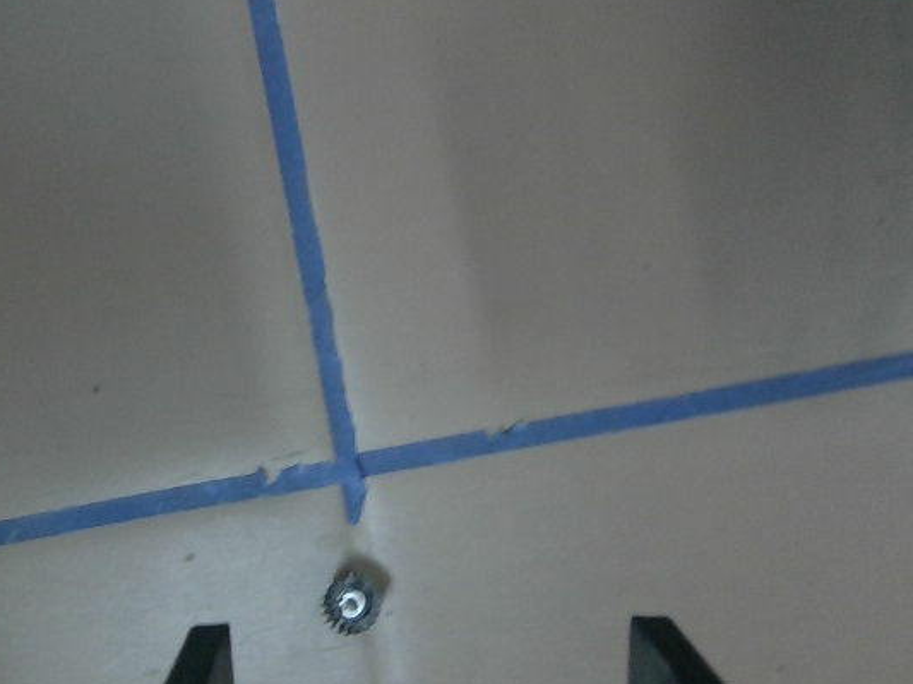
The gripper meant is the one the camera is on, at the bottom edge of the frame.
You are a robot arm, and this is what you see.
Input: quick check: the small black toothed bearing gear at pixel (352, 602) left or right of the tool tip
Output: Left, as far as I can tell.
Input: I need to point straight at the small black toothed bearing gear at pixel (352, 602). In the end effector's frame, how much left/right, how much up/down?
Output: Move the gripper 0.8 inches left and 2.1 inches down.
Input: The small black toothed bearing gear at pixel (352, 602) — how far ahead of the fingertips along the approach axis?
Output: Around 6.1 inches forward.
